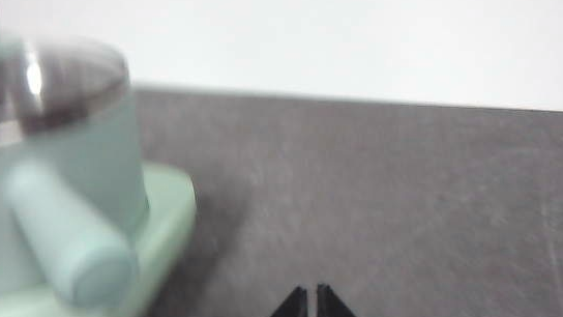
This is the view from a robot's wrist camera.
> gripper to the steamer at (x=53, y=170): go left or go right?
Left, that's it.
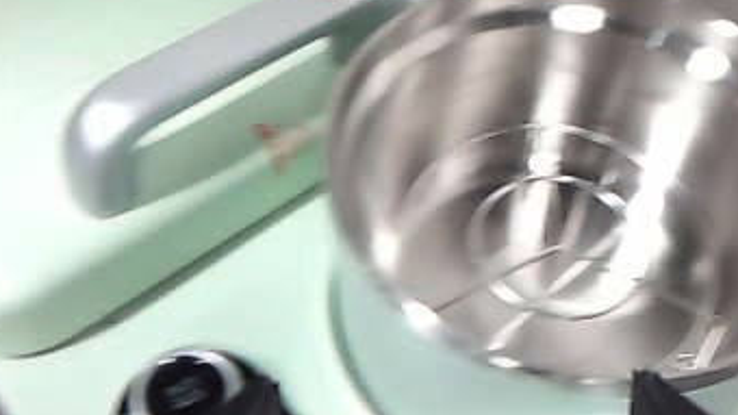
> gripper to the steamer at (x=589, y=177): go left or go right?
Right, that's it.
